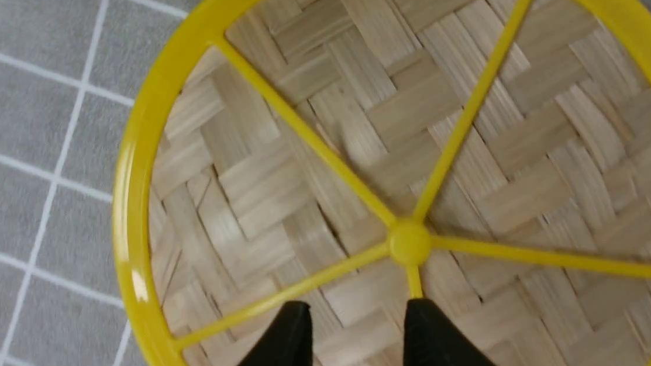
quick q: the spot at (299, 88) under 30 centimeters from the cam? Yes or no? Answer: yes
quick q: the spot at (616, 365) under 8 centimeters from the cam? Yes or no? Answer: no
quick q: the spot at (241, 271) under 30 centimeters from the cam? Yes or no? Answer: yes
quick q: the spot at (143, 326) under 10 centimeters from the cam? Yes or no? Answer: no
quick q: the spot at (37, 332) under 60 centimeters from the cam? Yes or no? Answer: yes
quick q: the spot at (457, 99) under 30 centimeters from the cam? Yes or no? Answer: yes
